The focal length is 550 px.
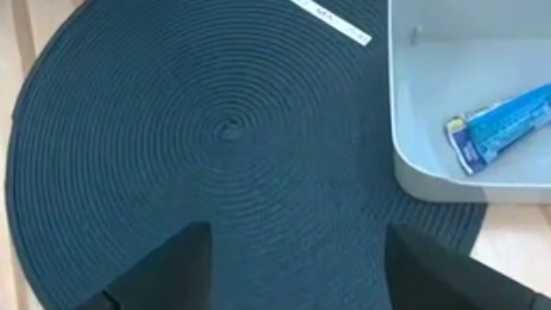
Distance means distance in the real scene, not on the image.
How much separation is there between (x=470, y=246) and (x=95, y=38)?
349mm

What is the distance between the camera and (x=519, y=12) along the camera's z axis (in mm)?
387

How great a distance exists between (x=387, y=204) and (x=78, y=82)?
276 millimetres

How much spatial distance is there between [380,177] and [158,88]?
7.61 inches

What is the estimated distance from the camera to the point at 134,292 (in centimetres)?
7.4

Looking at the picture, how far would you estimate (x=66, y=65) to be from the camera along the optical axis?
475 mm

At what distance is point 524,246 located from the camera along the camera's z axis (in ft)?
1.223

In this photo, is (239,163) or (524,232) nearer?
(524,232)

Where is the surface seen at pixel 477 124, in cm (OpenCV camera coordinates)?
(13.9, -2.1, 39.0)

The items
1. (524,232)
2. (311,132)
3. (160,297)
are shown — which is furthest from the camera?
(311,132)

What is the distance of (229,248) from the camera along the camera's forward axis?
399 mm

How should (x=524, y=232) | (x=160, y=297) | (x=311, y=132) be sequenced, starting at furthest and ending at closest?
(x=311, y=132), (x=524, y=232), (x=160, y=297)

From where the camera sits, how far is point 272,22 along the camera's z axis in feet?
1.503

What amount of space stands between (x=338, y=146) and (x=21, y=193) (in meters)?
0.257

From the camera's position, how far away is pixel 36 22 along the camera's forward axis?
1.629 ft

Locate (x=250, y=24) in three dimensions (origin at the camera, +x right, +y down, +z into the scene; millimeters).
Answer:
(-22, -110, 461)

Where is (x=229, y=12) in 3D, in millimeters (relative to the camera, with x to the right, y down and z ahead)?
(-40, -122, 468)

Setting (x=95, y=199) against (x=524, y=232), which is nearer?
(x=524, y=232)

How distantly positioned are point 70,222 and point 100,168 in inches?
1.90

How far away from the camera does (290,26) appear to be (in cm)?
45.4

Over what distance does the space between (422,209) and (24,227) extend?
0.999 ft

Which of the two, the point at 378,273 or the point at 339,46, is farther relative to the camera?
the point at 339,46

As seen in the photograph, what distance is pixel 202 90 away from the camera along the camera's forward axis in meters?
0.446
